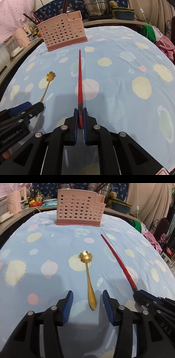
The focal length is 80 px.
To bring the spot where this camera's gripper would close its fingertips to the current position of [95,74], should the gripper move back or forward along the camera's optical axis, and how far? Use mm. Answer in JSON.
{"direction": "forward", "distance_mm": 46}

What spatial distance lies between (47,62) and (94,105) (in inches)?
9.13

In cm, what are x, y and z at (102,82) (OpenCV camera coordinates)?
(2.8, -0.9, 15.7)

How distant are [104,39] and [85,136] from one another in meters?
0.326

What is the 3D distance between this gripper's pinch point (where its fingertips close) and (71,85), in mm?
66

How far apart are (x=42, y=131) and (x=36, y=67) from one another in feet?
0.793

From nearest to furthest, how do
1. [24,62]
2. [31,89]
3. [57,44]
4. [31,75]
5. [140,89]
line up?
[140,89]
[31,89]
[31,75]
[57,44]
[24,62]

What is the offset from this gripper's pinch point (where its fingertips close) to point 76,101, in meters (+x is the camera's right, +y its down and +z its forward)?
(-0.010, -0.017, 0.015)

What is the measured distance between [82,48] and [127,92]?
8.34 inches

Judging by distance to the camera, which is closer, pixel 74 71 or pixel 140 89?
pixel 140 89

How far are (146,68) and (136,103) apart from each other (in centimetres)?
9.9

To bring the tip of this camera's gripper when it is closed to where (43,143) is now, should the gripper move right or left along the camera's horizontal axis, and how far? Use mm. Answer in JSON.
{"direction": "left", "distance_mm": 27}

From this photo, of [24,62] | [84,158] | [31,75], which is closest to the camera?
[84,158]

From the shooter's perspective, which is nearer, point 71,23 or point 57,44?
point 71,23

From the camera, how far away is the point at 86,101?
0.454ft

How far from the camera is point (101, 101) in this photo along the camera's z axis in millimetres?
133

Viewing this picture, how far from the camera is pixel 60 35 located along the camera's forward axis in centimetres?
27.5

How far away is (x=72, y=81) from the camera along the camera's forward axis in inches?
6.89

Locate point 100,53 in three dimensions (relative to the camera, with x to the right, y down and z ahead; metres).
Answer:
(0.038, -0.094, 0.220)

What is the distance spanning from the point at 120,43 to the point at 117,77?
166 millimetres

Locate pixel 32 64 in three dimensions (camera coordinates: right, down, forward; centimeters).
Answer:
(-23.3, -10.3, 29.5)

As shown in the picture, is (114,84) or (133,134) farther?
(114,84)

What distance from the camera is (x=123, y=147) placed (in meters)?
0.047

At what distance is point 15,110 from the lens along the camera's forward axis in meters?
0.116

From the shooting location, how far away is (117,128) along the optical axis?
3.96 inches

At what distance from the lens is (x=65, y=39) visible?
291 millimetres

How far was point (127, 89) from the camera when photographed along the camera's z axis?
5.37 inches
